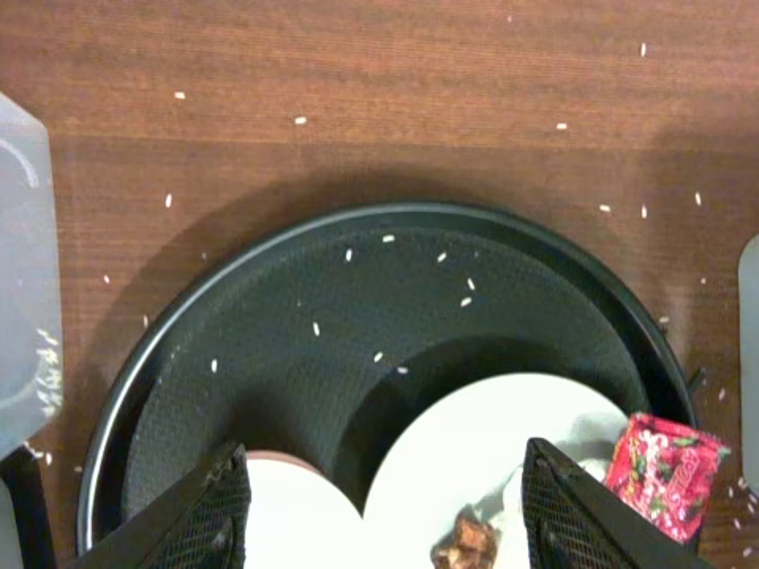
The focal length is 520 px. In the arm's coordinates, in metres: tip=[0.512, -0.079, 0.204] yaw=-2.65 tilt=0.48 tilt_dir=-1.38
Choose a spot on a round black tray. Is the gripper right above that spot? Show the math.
Round black tray: at (345, 340)
Spot straight below the gripper: (334, 344)
Error right in the image ≈ 0.007 m
Error up in the image ≈ 0.002 m
Image right, in the arm's axes = (cos(yaw), sin(yaw)) = (cos(-2.65), sin(-2.65)) = (-0.882, -0.472)
Image up, in the arm's axes = (-sin(yaw), cos(yaw)) = (0.472, -0.882)
Move = error right × image right + error up × image up = 0.007 × (-0.882, -0.472) + 0.002 × (0.472, -0.882) = (-0.005, -0.005) m
New position = tip + move = (0.512, -0.079) + (-0.005, -0.005) = (0.507, -0.084) m
Distance to move = √((-0.005)² + (-0.005)²) = 0.007 m
Lined up (within 0.02 m)? 0.007 < 0.02, so yes
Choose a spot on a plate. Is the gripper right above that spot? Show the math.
Plate: at (454, 459)
Spot straight below the gripper: (334, 344)
Error right in the image ≈ 0.073 m
Error up in the image ≈ -0.070 m
Image right, in the arm's axes = (cos(yaw), sin(yaw)) = (cos(-2.65), sin(-2.65)) = (-0.882, -0.472)
Image up, in the arm's axes = (-sin(yaw), cos(yaw)) = (0.472, -0.882)
Move = error right × image right + error up × image up = 0.073 × (-0.882, -0.472) + (-0.070) × (0.472, -0.882) = (-0.097, 0.027) m
New position = tip + move = (0.512, -0.079) + (-0.097, 0.027) = (0.415, -0.052) m
Distance to move = √((-0.097)² + 0.027²) = 0.101 m
Lined up (within 0.02 m)? 0.101 ≥ 0.02, so no
